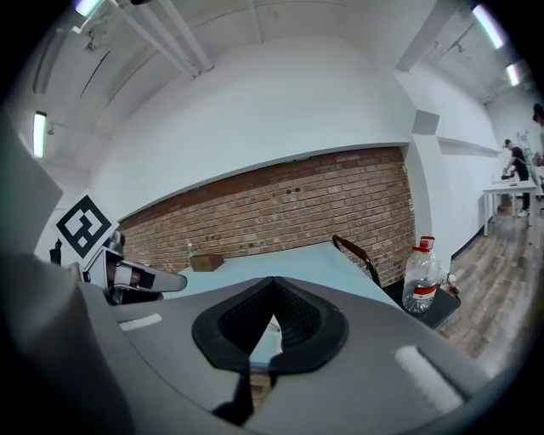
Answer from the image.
The camera is separated from the surface at <202, 245> by 1.067 m.
A straight line from the surface at <314, 98> to the surface at <202, 245> would be 1.553 m long.
The segment joining the surface at <278, 177> and the surface at <244, 239> has a length of 0.557 m.
The distance between the lens and the surface at <244, 239> is 1.016 m.
The surface at <278, 177> appears at a camera distance of 0.963 m.
For the surface at <368, 144> versus the surface at <365, 226>, closer to the camera is the surface at <368, 144>.
The photo places the surface at <314, 98> at a depth of 0.757 m.
The depth at the surface at <283, 223> is 0.975 m.
